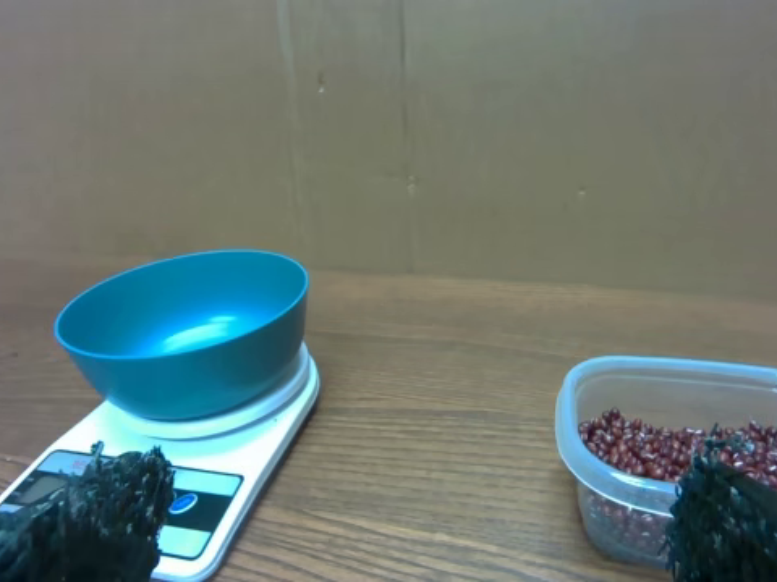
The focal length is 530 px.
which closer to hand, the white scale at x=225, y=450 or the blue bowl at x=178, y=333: white scale
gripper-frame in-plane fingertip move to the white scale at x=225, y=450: 13.3 cm left, 16.7 cm down
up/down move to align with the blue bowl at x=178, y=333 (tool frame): 14.3 cm down
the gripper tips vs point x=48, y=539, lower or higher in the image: higher
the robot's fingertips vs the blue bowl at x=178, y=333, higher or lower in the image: lower
